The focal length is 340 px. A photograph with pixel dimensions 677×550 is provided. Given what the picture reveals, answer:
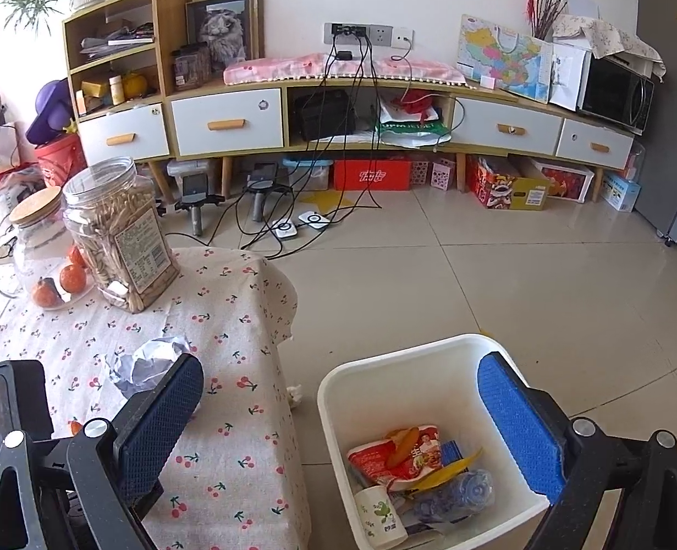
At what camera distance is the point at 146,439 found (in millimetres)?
70

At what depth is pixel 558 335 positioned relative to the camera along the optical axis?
0.693 m

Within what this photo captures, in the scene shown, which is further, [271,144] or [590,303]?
[271,144]

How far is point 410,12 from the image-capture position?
973 millimetres

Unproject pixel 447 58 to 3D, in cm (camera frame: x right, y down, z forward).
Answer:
(42.6, -84.7, 108.4)

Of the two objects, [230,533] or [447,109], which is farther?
[447,109]

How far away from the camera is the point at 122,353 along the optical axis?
0.934ft

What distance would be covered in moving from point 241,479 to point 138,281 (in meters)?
0.226

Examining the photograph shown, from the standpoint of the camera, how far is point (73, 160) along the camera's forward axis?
3.244ft

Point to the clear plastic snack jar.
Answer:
[139, 243]

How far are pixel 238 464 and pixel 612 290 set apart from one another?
1.103 m

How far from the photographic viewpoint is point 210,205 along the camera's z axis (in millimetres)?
1108

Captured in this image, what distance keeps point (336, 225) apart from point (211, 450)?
86.3cm

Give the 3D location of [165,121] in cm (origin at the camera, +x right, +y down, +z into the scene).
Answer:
(-56.5, -49.5, 92.0)

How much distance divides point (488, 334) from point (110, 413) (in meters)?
0.719

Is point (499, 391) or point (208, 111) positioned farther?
point (208, 111)

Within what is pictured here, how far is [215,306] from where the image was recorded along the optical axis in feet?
1.126

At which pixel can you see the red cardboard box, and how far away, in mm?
[370,174], 1169 mm

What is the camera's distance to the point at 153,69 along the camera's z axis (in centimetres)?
97.2
